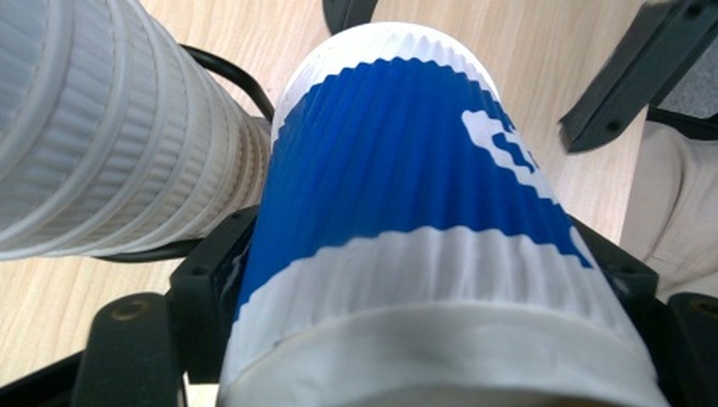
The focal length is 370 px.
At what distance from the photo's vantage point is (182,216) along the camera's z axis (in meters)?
0.121

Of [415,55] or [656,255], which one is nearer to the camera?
[415,55]

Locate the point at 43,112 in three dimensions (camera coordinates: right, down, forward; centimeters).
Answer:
(-5.4, -1.6, 6.2)

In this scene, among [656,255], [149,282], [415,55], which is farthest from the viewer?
[656,255]

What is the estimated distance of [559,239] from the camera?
65mm

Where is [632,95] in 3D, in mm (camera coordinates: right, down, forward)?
(68, -27, 91)

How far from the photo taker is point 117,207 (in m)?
0.091

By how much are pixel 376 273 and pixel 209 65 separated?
12.7cm

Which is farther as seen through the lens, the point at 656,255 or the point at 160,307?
the point at 656,255

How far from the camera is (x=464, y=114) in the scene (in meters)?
0.073

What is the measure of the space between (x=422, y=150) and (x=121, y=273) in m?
0.276

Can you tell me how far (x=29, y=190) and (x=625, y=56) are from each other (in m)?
0.134

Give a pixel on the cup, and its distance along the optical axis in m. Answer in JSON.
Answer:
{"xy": [407, 195], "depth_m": 0.061}

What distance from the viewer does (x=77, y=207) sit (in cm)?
8.1

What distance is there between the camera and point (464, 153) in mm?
67

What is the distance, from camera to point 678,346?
6.6cm

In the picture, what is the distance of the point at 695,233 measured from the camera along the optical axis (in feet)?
1.095

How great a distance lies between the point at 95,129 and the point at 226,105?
0.222 ft
